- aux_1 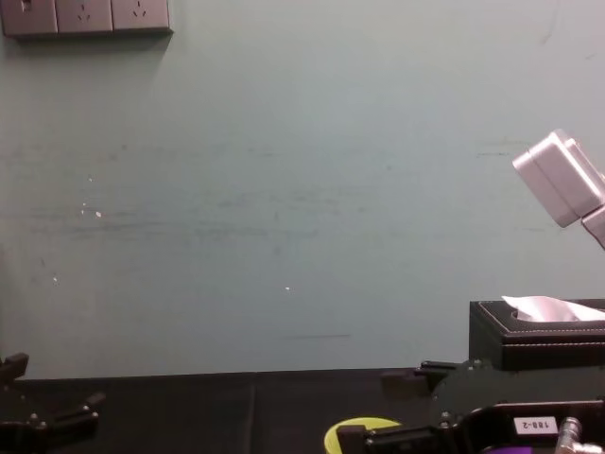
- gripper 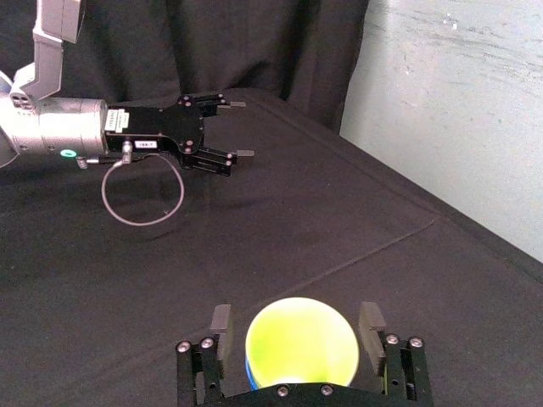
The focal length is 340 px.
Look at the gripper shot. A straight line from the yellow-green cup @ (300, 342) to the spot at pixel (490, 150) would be 0.645 meters long.
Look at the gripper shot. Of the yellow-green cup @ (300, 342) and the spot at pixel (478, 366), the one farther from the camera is the spot at pixel (478, 366).
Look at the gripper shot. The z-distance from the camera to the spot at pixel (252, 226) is 0.417 meters.
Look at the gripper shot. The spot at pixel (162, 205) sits 0.440 meters from the camera.
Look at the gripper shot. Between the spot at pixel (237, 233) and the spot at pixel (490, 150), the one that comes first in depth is the spot at pixel (237, 233).
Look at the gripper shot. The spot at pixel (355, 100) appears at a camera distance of 0.963 meters.
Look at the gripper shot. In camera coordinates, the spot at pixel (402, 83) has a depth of 0.809 meters.
